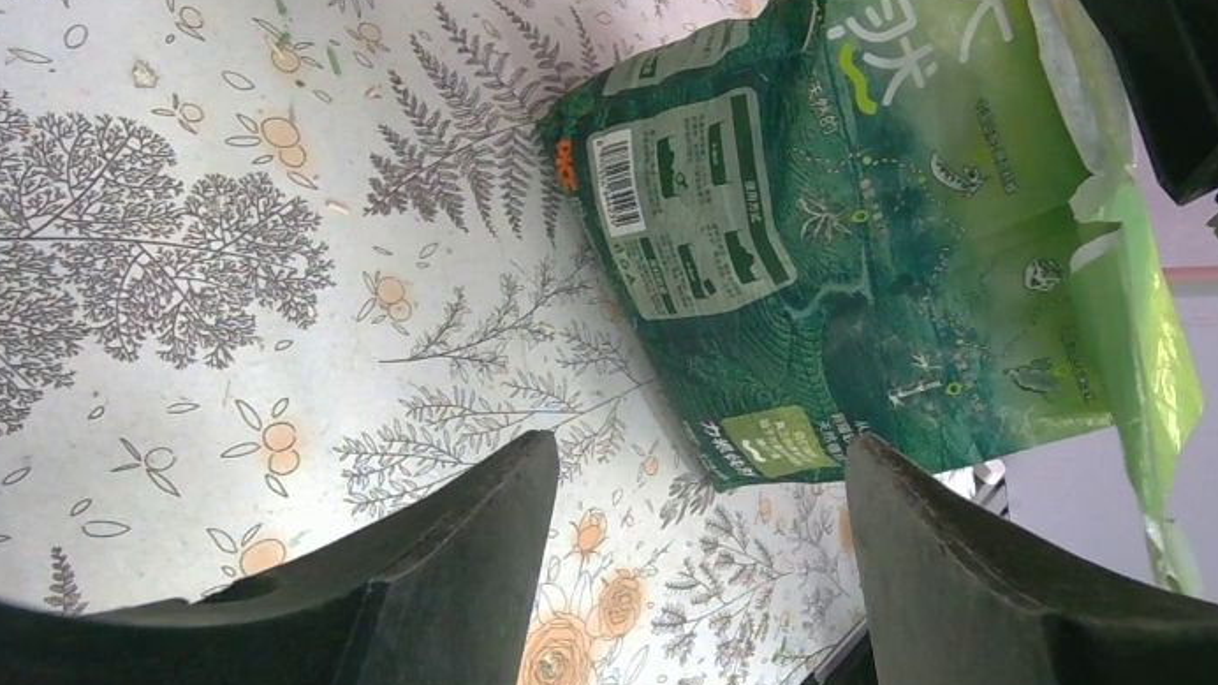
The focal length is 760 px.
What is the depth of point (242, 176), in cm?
22.8
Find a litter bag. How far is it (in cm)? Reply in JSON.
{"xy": [861, 208], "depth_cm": 24.9}
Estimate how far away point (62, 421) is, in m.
0.191
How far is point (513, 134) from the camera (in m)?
0.309
